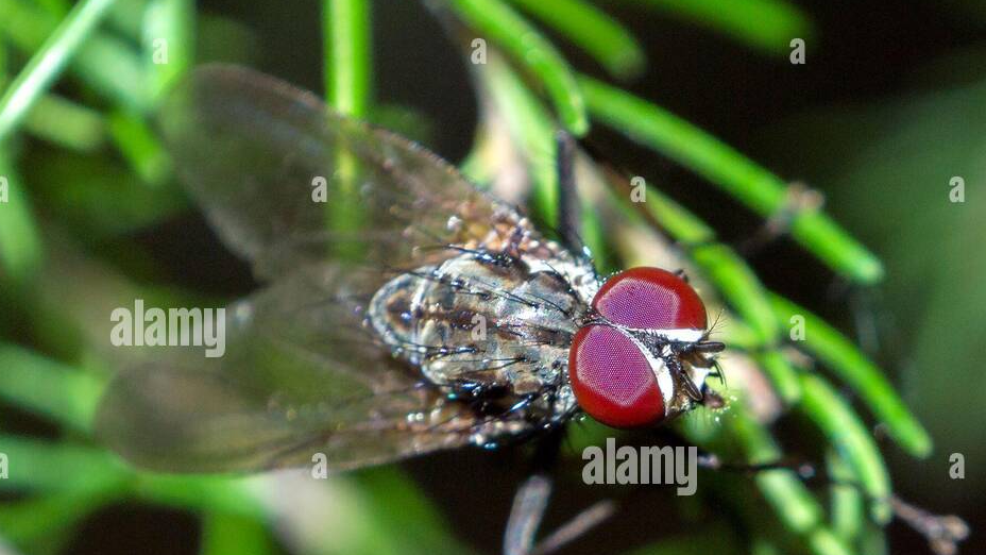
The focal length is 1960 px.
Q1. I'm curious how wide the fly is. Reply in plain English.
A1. Probably around 0.6 cm.

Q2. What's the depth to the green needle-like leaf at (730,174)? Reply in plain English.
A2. About 3.1 cm from the camera.

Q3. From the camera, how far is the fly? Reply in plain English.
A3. It's roughly 3.6 cm from the lens.

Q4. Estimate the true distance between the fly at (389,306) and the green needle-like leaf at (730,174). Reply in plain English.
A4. Best guess: 0.8 cm.

